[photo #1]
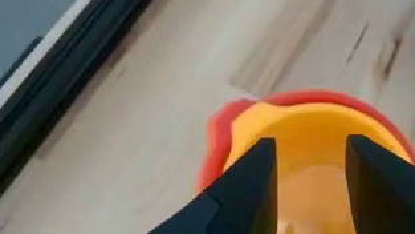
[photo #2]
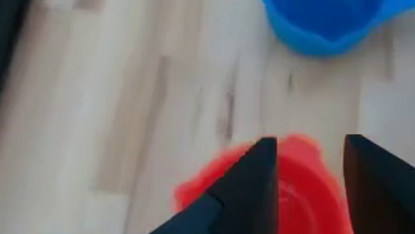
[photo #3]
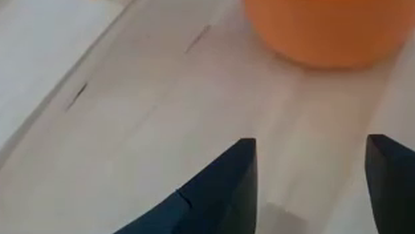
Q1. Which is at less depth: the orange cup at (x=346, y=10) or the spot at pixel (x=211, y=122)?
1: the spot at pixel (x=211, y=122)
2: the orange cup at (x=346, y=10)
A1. 2

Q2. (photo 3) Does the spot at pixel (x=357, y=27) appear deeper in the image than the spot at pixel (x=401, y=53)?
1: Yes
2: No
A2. 2

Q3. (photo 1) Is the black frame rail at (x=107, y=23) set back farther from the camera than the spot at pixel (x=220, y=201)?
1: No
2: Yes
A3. 2

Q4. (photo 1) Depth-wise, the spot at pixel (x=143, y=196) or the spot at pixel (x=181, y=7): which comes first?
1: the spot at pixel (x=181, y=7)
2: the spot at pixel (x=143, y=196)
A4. 2

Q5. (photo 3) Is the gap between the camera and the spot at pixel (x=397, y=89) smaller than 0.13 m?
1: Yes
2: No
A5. 2

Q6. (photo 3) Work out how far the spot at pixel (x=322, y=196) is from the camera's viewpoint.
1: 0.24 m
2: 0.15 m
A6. 2

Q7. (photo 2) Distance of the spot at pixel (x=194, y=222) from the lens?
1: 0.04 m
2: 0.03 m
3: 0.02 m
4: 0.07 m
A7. 4

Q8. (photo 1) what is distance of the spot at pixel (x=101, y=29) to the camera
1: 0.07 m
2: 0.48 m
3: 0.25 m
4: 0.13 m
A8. 3

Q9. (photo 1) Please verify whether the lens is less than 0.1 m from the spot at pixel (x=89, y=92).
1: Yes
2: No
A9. 2

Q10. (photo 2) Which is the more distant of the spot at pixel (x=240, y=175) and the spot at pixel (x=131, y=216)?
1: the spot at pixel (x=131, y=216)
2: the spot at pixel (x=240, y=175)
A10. 1

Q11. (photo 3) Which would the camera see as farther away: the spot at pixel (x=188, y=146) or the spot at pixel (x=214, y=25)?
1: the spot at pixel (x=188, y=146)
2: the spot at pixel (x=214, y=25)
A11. 2

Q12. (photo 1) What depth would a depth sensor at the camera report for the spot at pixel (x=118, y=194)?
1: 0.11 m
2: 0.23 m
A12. 2

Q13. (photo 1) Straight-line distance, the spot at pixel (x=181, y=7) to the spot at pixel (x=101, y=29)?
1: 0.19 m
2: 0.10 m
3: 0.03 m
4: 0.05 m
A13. 4

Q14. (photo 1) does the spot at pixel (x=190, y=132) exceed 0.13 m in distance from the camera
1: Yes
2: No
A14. 1

